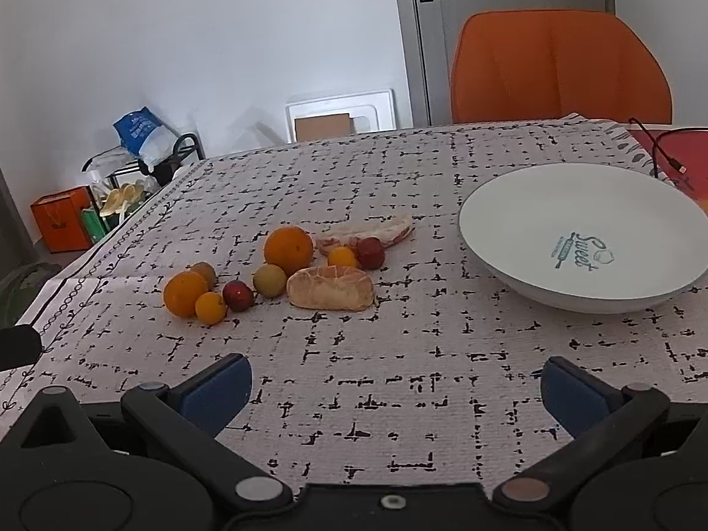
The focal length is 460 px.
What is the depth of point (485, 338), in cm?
28.4
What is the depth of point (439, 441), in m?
0.222
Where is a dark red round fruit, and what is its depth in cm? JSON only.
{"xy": [237, 294], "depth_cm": 33.6}
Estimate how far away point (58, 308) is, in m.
0.377
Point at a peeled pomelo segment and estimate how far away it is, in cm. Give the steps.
Position in the image: (389, 231)
Edge pixels: (316, 242), (413, 228)
Span in the image = √((413 - 316)² + (242 - 228)²) = 98 px
True span ≈ 8.5 cm
Depth = focal length × true span / span in the image = 460 × 8.5 / 98 = 39.9 cm
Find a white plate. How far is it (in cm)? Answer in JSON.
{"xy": [575, 236], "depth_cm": 35.8}
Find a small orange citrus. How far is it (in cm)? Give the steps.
Position in the image: (288, 247)
Edge pixels: (278, 266), (302, 230)
Span in the image = √((302 - 278)² + (266 - 230)²) = 43 px
True span ≈ 3.6 cm
Depth = focal length × true span / span in the image = 460 × 3.6 / 43 = 38.5 cm
